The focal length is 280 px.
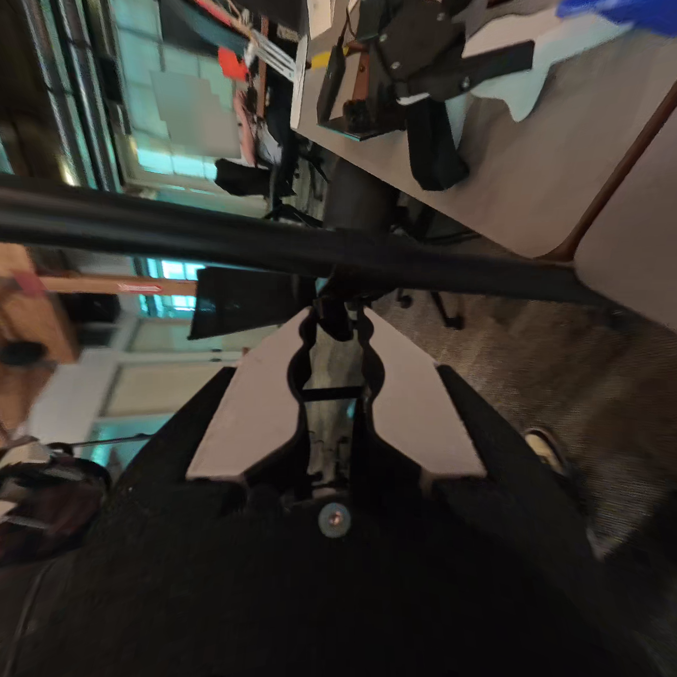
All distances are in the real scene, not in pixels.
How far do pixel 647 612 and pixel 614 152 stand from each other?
104.1 centimetres

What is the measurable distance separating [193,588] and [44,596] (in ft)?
1.296

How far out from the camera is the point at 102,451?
3.381 meters

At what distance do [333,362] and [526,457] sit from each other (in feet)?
8.476

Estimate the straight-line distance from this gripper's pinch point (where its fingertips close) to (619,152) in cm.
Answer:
18.9

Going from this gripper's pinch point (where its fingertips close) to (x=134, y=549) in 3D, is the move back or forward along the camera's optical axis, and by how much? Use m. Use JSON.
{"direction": "back", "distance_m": 0.101}

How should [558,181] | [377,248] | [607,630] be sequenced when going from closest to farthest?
[607,630] < [377,248] < [558,181]

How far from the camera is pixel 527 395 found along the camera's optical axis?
3.012ft

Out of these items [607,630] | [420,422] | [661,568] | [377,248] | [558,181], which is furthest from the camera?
[661,568]

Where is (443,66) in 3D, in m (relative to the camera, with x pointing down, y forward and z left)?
(-0.181, 0.188, -0.069)

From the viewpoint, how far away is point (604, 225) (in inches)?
6.84

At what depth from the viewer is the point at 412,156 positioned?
10.28 inches

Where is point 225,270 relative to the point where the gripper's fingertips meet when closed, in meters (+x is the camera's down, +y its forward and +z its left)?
(-0.269, 1.042, 0.473)

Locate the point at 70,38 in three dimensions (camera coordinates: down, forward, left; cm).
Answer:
(-390.3, 369.7, 349.0)

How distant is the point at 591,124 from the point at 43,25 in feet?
18.571

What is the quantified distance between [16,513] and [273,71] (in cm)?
287.2

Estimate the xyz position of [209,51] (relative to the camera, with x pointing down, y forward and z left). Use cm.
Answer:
(-459.6, 454.5, 206.8)

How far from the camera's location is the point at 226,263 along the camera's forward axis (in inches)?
4.70

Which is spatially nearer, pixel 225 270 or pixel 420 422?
pixel 420 422

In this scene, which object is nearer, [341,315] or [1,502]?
[341,315]

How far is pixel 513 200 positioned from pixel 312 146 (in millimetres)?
2930

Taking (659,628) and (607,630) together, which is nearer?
(607,630)

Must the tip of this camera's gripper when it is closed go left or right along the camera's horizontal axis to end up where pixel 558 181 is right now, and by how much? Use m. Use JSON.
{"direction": "right", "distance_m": 0.153}

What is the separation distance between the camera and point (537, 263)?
0.175m

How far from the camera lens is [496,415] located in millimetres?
77

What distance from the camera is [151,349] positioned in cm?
453.4

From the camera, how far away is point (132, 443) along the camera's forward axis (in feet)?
11.806
